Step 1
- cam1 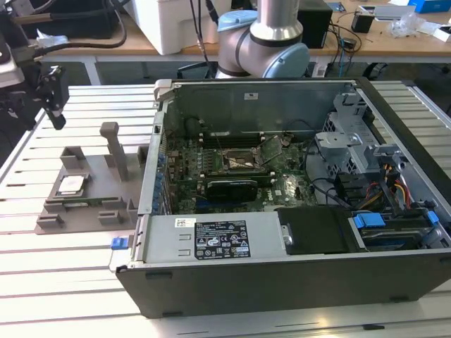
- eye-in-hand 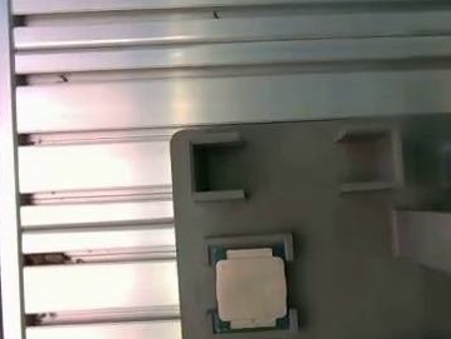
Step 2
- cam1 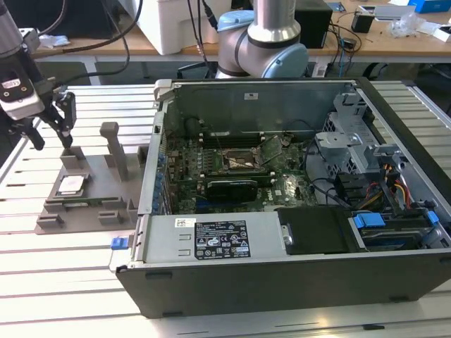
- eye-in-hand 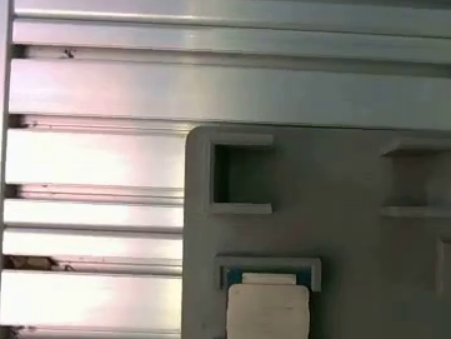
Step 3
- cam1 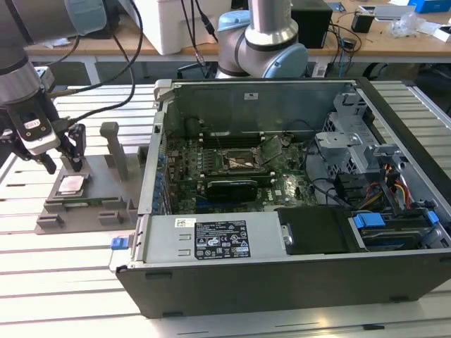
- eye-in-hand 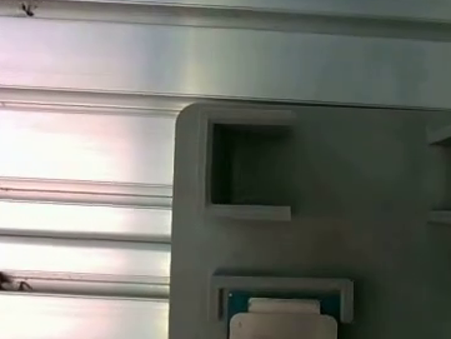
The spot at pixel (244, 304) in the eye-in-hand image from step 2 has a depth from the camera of 10.0 inches.
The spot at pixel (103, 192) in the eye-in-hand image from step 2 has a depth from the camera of 11.2 inches.
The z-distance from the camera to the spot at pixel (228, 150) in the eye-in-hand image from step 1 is 12.7 inches.
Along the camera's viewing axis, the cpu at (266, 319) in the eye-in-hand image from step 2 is 9.9 inches out.
